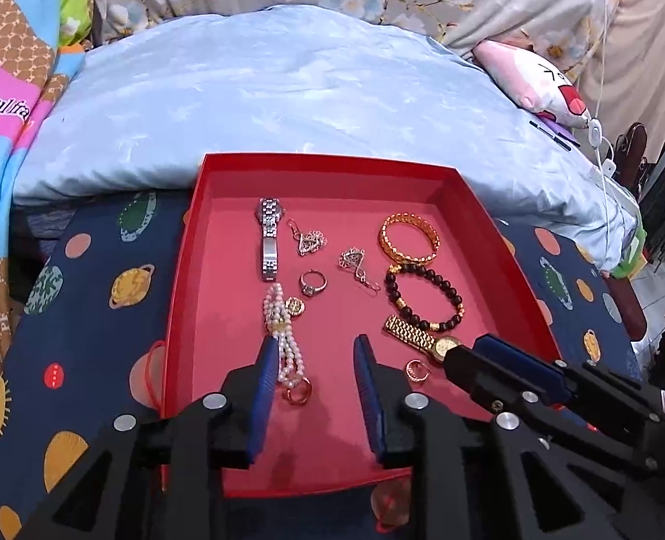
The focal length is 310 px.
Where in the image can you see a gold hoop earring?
(298,396)

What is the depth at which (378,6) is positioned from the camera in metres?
0.705

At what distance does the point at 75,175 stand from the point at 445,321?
0.355 metres

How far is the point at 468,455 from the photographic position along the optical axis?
6.6cm

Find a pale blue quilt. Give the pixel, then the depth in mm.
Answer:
[290,89], 357 mm

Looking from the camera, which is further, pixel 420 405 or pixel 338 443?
pixel 338 443

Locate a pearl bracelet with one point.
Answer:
(283,334)

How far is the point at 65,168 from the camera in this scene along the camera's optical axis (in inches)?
7.99

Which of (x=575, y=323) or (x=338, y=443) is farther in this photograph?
(x=575, y=323)

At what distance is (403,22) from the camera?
0.756 meters

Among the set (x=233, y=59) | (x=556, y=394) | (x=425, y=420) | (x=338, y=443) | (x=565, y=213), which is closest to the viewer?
(x=425, y=420)

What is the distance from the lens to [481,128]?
43.0cm

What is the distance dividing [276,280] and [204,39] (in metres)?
0.661

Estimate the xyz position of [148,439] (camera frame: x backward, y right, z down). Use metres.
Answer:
(-0.064, -0.050, 0.047)

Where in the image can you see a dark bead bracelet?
(425, 296)

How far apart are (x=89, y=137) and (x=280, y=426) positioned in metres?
0.337

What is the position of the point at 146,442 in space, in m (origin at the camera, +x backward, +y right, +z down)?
(-0.062, -0.050, 0.048)

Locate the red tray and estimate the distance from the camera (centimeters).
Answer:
[210,174], 23.6 centimeters

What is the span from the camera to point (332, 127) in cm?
30.6

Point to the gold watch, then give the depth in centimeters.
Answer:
[420,336], 20.9 centimeters

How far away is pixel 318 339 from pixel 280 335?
0.092ft

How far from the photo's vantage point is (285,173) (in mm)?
255

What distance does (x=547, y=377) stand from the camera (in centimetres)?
11.0
